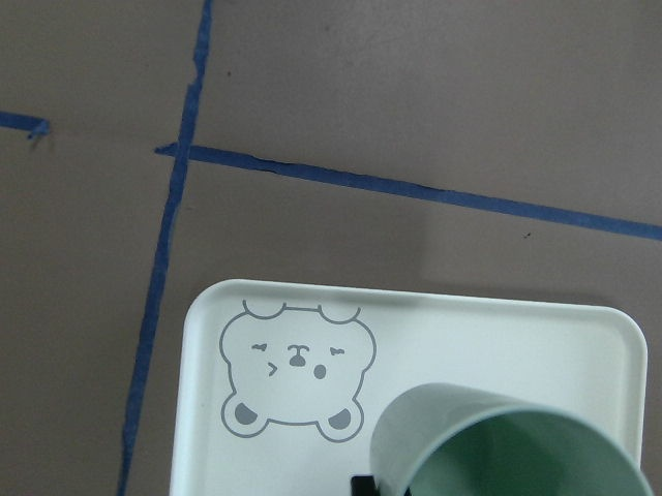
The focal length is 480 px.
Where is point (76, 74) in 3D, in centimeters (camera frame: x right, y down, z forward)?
(-16.9, -11.4, 31.5)

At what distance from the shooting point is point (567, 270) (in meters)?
0.33

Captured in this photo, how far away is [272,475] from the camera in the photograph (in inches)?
12.39

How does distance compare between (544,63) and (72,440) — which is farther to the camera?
(544,63)

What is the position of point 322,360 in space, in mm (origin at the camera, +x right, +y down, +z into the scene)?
(-7, 76, 319)

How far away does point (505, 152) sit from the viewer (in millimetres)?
334

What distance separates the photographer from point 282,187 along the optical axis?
0.32 metres

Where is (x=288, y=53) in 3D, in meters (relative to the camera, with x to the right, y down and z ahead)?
(-0.030, -0.132, 0.325)

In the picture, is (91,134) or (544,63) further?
(544,63)

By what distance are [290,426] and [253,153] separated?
18.4cm

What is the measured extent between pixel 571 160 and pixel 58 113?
0.35 meters

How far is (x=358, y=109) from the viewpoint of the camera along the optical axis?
0.33 meters

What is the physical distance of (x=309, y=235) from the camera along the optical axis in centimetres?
32.3

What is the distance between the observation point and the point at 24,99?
0.31 meters

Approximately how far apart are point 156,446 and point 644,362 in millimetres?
336

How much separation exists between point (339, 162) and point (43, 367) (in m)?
0.24

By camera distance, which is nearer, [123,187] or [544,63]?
[123,187]

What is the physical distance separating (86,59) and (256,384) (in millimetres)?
243

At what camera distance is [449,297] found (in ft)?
1.04

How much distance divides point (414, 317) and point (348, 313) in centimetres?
4.5

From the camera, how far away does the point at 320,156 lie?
0.33 meters
